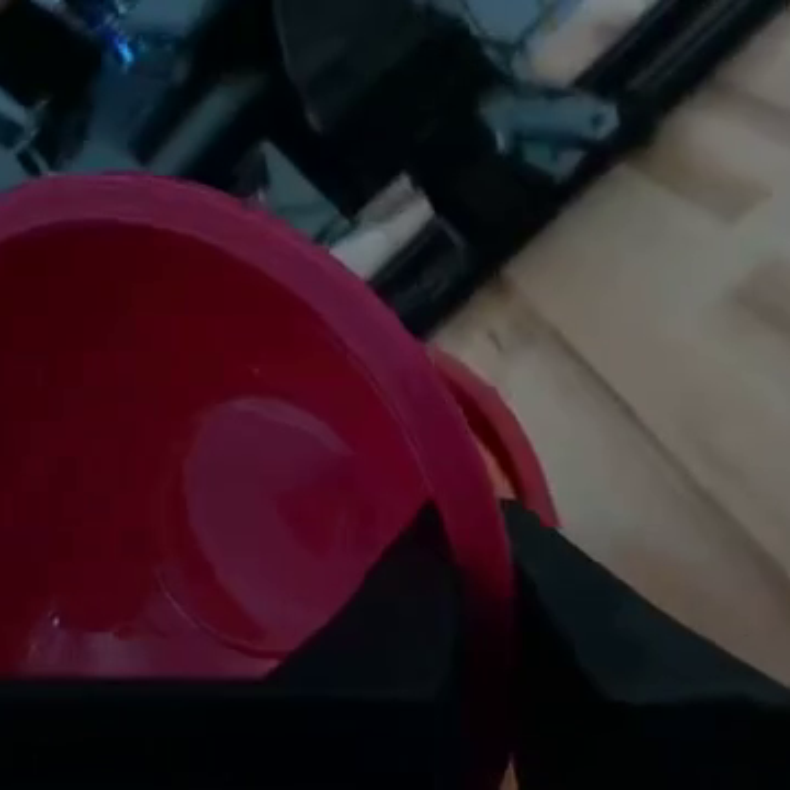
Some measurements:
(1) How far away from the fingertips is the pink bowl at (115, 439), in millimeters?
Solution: 75 millimetres
